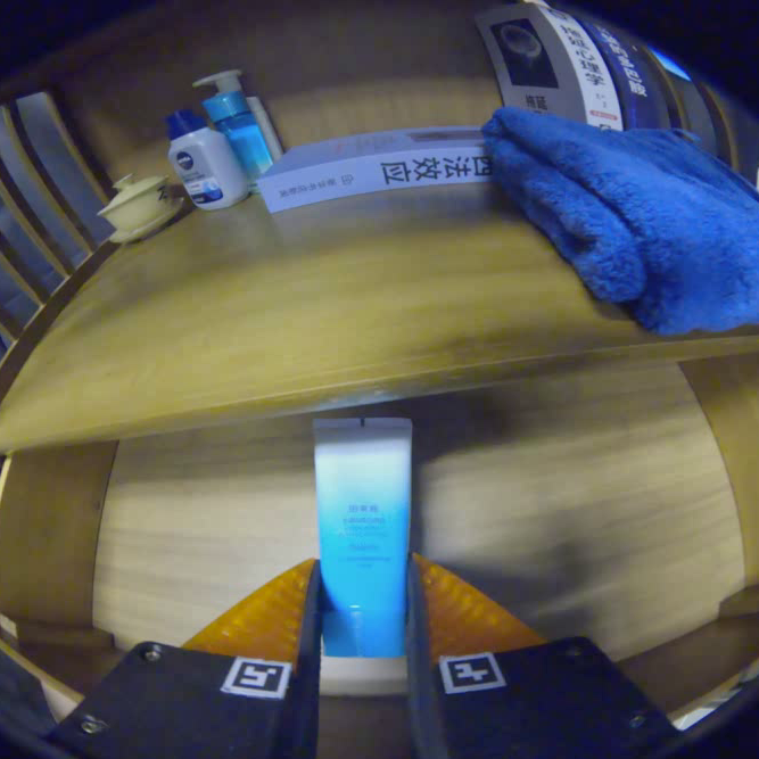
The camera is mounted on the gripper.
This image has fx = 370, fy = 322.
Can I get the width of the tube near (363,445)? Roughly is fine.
About 3cm.
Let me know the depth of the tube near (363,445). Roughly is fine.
13cm or so.
